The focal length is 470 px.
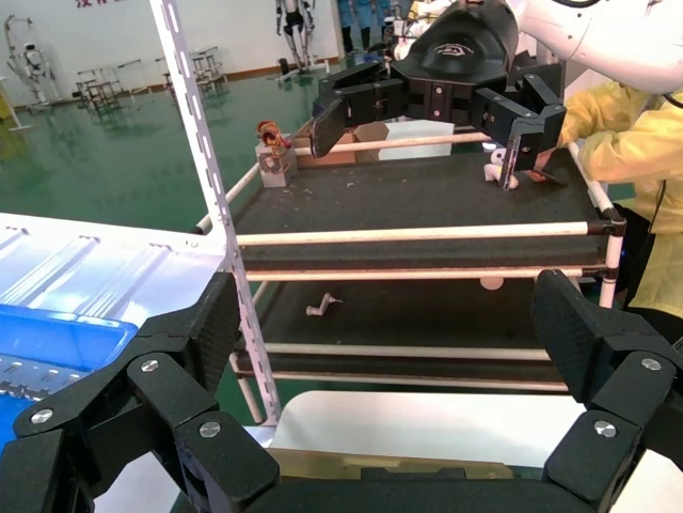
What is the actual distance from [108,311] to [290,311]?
1.017m

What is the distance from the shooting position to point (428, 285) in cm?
161.9

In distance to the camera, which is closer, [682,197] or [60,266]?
[60,266]

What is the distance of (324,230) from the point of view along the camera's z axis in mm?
1263

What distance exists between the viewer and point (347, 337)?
144.2 centimetres

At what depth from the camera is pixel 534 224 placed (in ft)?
3.502

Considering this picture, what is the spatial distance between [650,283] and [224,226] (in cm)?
105.9

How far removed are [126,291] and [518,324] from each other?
1153mm

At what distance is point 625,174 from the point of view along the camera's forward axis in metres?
1.016

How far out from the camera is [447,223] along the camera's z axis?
120.3cm

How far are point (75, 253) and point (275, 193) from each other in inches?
36.28

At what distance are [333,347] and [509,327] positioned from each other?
53.7 centimetres

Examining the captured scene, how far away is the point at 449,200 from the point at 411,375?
0.516 meters

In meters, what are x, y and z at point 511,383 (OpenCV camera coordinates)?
(0.478, 0.356, 1.280)

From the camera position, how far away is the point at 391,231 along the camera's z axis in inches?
45.23

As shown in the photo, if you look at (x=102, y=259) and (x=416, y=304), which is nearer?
(x=102, y=259)

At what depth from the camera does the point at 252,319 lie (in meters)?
0.737

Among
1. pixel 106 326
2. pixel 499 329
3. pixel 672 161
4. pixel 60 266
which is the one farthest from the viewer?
pixel 499 329

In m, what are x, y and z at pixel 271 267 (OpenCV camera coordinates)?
(-0.185, 0.030, 1.241)

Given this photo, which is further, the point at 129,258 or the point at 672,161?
the point at 672,161

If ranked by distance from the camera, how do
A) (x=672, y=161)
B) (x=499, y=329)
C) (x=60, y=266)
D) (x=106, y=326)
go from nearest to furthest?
(x=106, y=326) < (x=60, y=266) < (x=672, y=161) < (x=499, y=329)

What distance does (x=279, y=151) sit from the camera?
1.587 m

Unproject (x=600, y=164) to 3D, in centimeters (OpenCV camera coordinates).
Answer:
(60.6, -21.6, 106.4)
